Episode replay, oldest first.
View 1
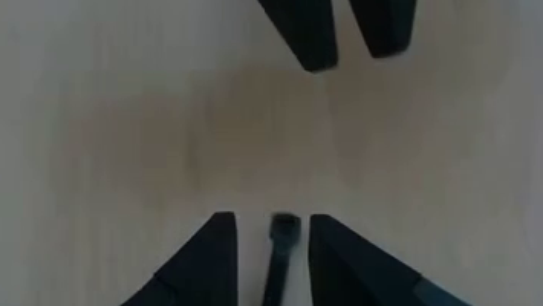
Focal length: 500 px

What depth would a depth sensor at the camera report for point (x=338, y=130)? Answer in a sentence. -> The z-distance from the camera to point (x=338, y=130) is 0.151 m.
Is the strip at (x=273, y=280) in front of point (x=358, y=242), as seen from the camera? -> no
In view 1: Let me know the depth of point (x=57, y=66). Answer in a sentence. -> Looking through the camera, point (x=57, y=66) is about 0.166 m away.
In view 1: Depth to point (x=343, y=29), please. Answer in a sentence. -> Looking through the camera, point (x=343, y=29) is about 0.167 m away.
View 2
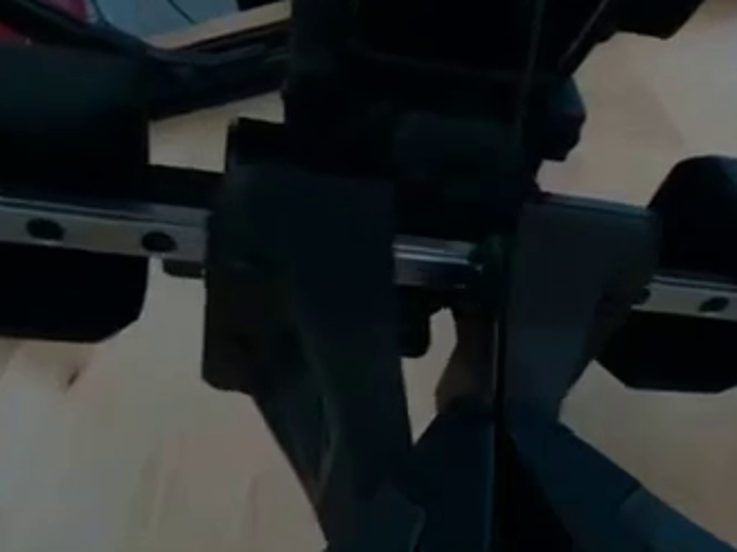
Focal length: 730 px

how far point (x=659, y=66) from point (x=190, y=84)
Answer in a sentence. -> Between point (x=659, y=66) and point (x=190, y=84), the distance is 0.291 m.
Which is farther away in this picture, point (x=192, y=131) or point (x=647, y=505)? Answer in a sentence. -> Between point (x=192, y=131) and point (x=647, y=505), the object deeper in the scene is point (x=192, y=131).
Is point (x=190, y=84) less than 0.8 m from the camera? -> yes
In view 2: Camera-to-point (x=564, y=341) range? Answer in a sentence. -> As far as I can tell, point (x=564, y=341) is 0.128 m from the camera.
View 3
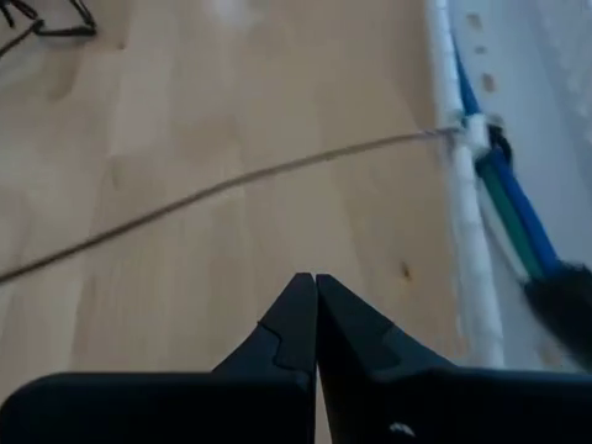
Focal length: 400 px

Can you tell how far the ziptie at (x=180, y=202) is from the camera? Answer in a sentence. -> The distance between the camera and the ziptie at (x=180, y=202) comes out to 0.219 m.
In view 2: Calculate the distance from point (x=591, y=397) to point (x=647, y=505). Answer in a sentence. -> The distance from point (x=591, y=397) to point (x=647, y=505) is 0.167 m.
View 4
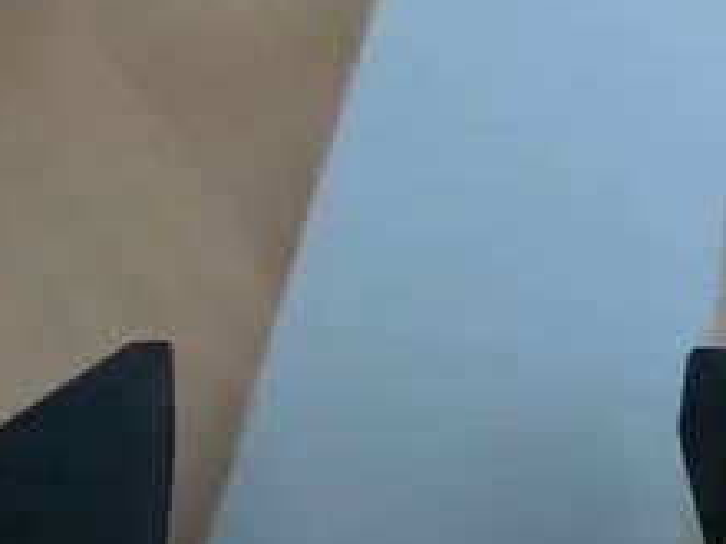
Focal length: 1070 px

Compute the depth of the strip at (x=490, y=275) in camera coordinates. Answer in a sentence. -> Seen from the camera, the strip at (x=490, y=275) lies at a depth of 0.151 m.
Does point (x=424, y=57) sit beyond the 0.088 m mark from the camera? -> yes
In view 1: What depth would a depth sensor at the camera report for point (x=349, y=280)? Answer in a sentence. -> Point (x=349, y=280) appears at a camera distance of 0.079 m.
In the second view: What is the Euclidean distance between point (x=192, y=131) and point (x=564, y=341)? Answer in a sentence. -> Measured point to point, point (x=192, y=131) and point (x=564, y=341) are 0.389 m apart.
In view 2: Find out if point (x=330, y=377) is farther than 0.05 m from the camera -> yes
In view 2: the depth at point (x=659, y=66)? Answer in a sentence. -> The camera sees point (x=659, y=66) at a depth of 0.376 m.
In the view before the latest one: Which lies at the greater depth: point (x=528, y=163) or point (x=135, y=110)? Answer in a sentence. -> Between point (x=528, y=163) and point (x=135, y=110), the object deeper in the scene is point (x=135, y=110).
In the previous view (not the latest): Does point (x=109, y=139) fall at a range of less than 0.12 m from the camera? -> no
